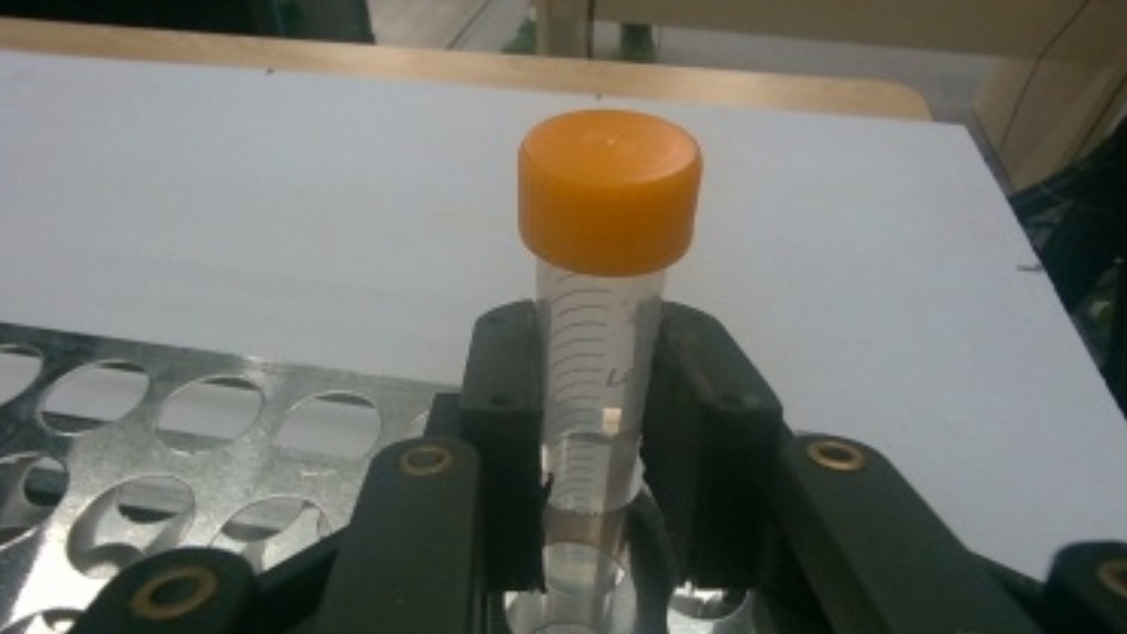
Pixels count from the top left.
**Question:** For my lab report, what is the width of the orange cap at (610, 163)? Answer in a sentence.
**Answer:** The orange cap at (610, 163) has a width of 1.9 cm.

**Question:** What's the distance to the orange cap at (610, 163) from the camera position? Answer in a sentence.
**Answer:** The orange cap at (610, 163) lies at roughly 6.7 cm from the camera.

